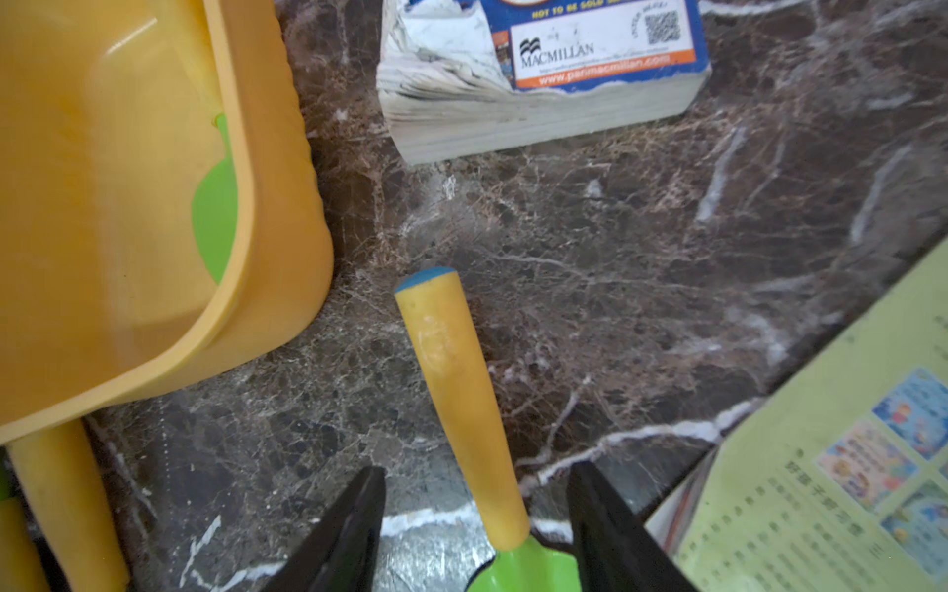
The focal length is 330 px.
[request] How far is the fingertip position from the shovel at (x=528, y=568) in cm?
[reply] about 6.4cm
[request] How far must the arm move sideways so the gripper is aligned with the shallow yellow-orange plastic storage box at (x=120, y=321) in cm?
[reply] left: 19.8cm
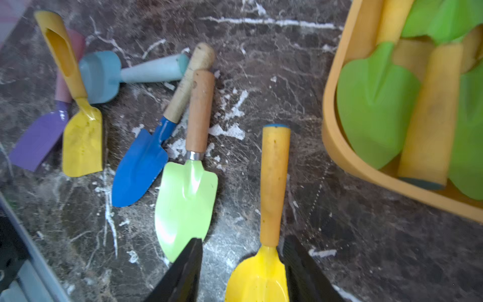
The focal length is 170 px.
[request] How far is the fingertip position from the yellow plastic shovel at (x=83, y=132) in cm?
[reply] about 28.6cm
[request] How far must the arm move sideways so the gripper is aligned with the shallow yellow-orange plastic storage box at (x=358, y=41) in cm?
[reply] right: 11.8cm
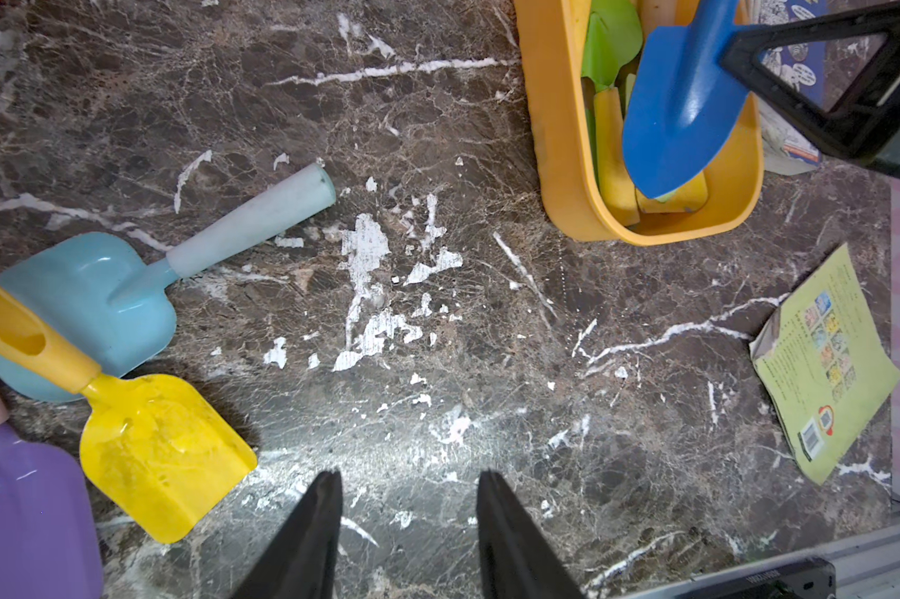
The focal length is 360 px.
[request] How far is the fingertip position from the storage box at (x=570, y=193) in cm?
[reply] about 21.7cm
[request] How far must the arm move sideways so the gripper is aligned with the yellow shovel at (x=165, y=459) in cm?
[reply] left: 14.8cm
